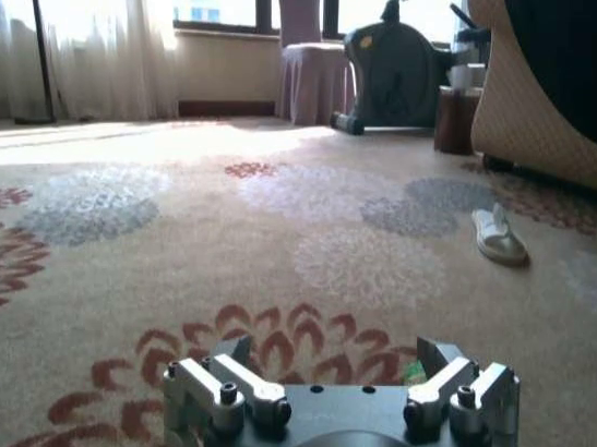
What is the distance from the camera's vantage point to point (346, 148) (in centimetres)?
182.0

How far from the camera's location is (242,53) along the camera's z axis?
114.98 inches

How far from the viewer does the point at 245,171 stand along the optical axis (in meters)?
1.387

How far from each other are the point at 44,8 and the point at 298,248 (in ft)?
8.253

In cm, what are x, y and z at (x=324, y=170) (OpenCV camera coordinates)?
(10.6, -16.0, 142.2)

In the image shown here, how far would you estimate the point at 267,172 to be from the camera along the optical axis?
4.511 ft

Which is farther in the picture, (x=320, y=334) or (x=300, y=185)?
(x=300, y=185)

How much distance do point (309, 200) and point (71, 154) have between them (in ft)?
3.811

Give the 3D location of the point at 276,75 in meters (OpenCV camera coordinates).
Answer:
(-0.183, -0.943, 3.036)

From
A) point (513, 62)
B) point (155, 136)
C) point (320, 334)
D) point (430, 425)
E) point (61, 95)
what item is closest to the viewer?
point (430, 425)

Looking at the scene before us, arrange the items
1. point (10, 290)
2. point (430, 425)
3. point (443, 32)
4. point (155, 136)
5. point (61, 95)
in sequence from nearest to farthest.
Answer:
point (430, 425), point (10, 290), point (155, 136), point (61, 95), point (443, 32)

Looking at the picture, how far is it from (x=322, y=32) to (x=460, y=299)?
2.874 metres

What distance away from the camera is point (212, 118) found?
282.4cm

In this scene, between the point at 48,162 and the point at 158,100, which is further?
the point at 158,100

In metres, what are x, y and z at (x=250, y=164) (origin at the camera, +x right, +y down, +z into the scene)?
(-0.197, -0.185, 1.478)

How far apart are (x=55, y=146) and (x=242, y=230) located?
1.383m

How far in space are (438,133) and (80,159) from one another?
1.703 metres

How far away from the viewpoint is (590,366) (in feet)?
1.620

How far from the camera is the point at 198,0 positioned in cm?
286.3

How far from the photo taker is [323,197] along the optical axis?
1.127 meters

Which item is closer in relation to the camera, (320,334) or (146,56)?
(320,334)

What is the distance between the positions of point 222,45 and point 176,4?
406mm

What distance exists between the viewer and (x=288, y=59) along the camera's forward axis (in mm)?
2722
